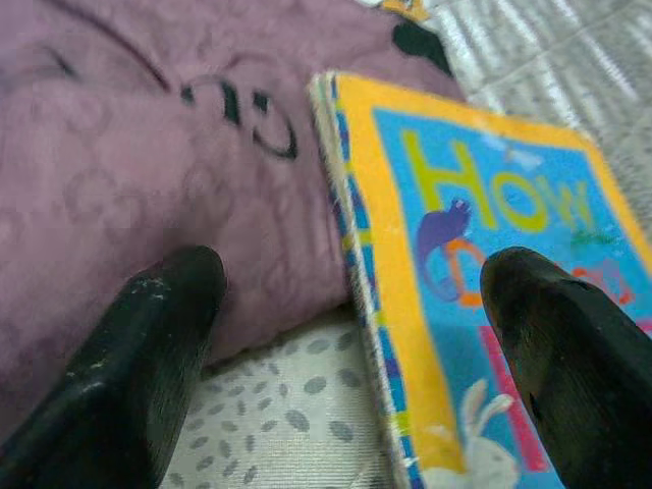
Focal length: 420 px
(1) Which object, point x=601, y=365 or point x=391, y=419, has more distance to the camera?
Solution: point x=391, y=419
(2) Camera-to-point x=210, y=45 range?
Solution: about 191 millimetres
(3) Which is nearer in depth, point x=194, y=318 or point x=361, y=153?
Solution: point x=194, y=318
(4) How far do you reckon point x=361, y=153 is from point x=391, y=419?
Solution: about 98 millimetres
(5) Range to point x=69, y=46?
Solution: about 138 millimetres
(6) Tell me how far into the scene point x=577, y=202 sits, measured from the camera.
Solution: about 213 millimetres
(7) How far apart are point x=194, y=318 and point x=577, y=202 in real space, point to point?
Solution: about 207 millimetres
